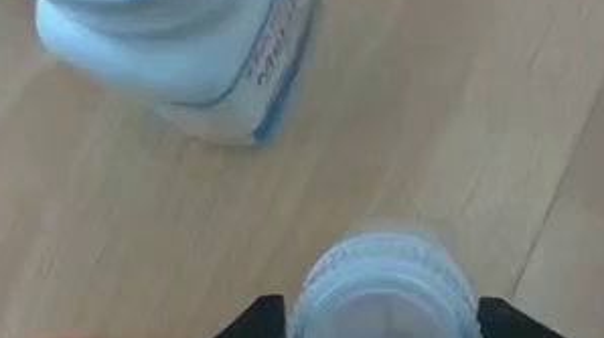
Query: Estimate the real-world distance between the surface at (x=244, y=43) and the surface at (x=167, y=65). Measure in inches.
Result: 0.5 in
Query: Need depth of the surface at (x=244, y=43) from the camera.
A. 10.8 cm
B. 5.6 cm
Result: A
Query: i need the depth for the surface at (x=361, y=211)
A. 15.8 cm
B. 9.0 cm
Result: A
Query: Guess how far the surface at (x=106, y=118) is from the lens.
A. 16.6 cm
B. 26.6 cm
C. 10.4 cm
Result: A
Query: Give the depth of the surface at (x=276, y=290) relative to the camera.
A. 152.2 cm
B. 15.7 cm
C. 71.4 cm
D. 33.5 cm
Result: B
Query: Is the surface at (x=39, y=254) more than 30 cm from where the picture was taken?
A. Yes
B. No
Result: B
